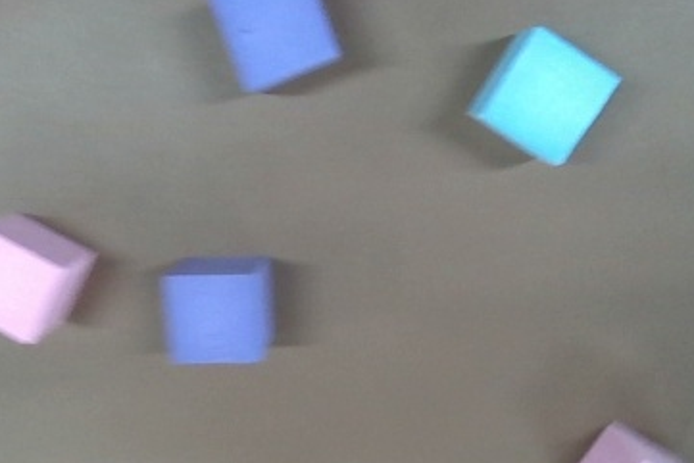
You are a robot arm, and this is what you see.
Reply with right or left: which side of the purple foam cube near column 16, row 281 is the light blue cube near column 546, row 93 on in the image?

right

To get the purple foam cube near column 16, row 281 to the light blue cube near column 546, row 93, which way does it have to go in the frame: down or up?

up

Quick one: the light blue cube near column 546, row 93 wider than 100 millimetres? Yes or no?

no

